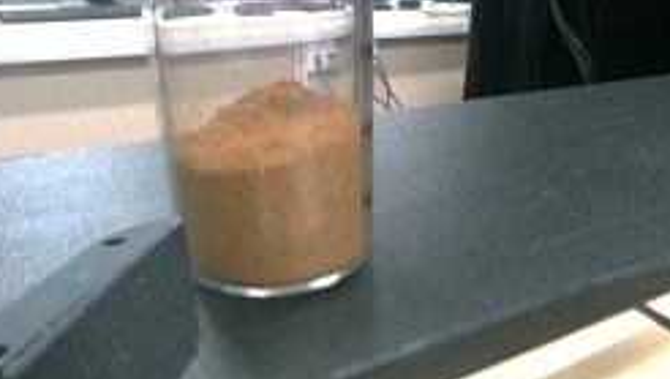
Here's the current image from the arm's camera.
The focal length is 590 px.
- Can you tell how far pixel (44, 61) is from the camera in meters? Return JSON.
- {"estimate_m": 1.38}
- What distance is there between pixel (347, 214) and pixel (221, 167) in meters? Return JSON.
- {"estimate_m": 0.04}
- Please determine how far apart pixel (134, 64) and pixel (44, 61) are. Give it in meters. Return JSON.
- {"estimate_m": 0.18}
